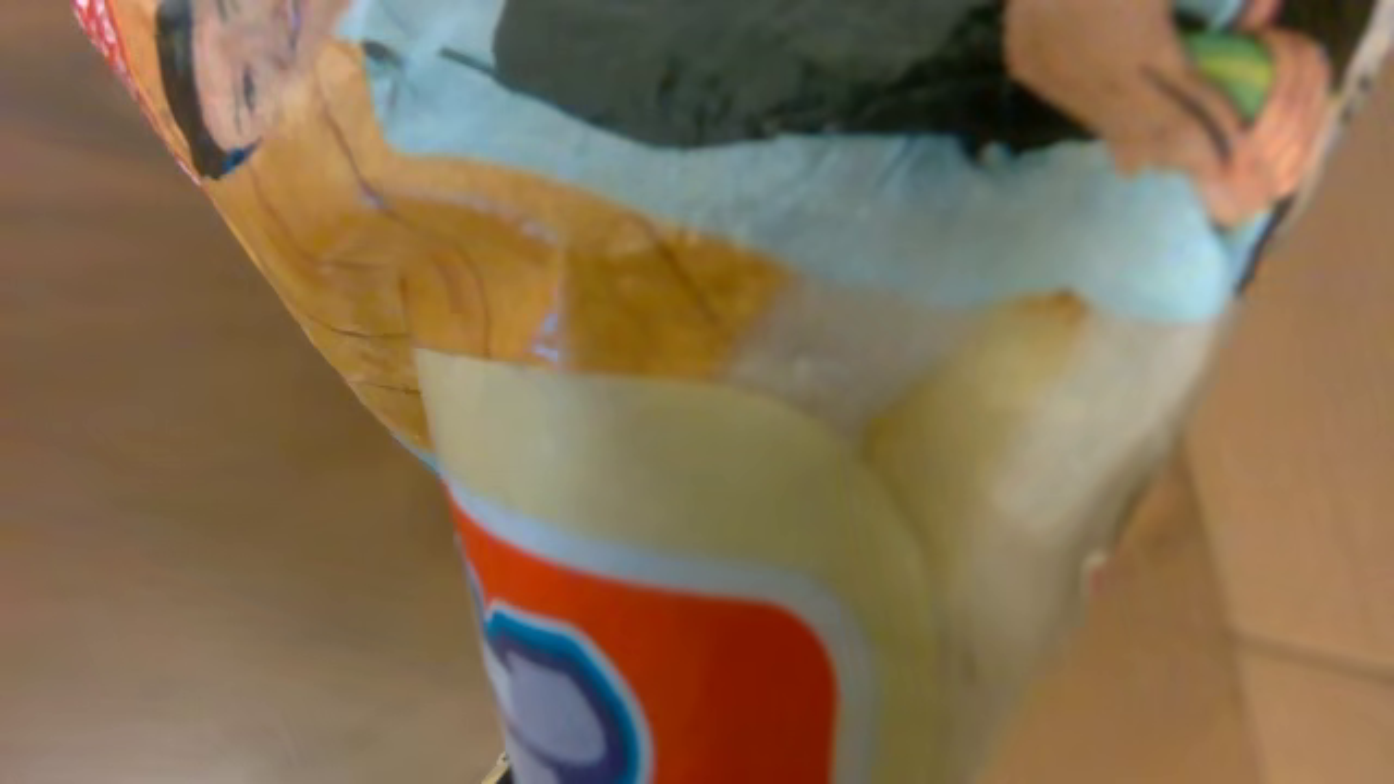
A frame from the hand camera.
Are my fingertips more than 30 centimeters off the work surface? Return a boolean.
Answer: False.
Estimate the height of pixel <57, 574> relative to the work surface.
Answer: About 0.0 centimeters.
